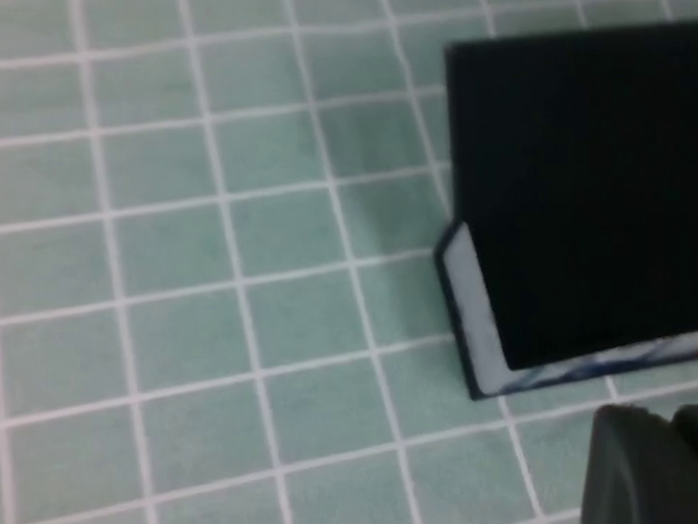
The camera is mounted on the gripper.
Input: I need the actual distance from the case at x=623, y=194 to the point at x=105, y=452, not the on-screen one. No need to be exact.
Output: 9 inches
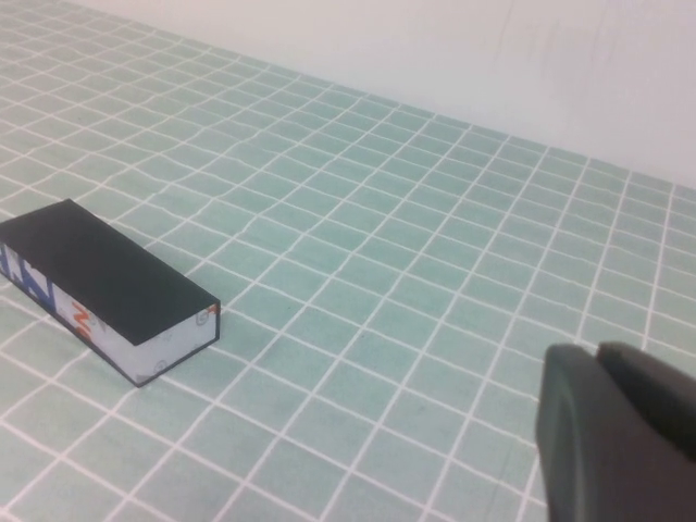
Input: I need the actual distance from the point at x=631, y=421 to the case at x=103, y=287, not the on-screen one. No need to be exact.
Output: 16 inches
